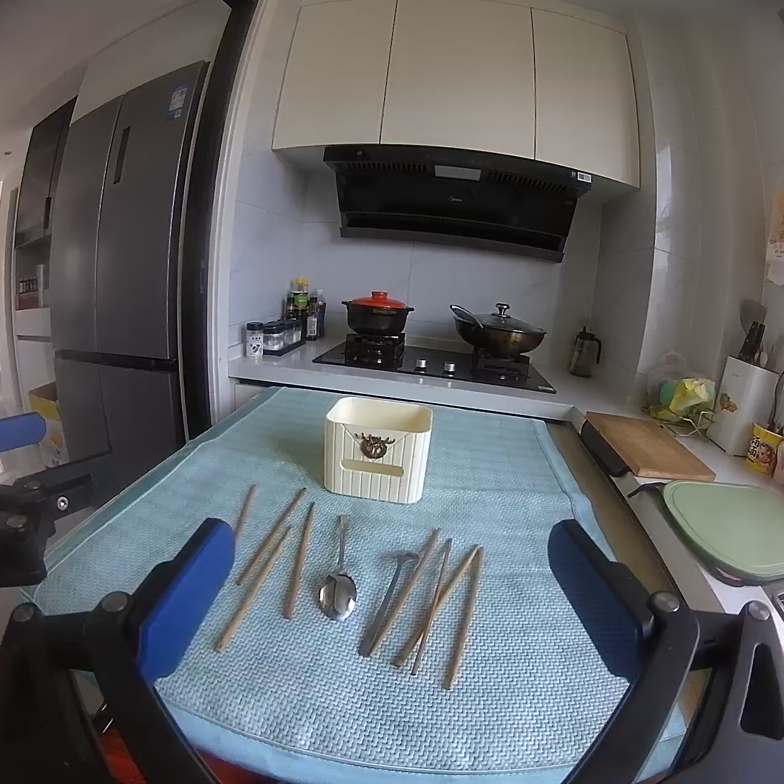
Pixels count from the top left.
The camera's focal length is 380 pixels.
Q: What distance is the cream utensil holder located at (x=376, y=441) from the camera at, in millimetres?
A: Somewhere near 555 millimetres.
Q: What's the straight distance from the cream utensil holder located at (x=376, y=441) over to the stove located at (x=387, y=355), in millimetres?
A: They're about 732 millimetres apart.
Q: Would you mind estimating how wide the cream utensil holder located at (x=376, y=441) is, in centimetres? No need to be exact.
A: roughly 16 centimetres
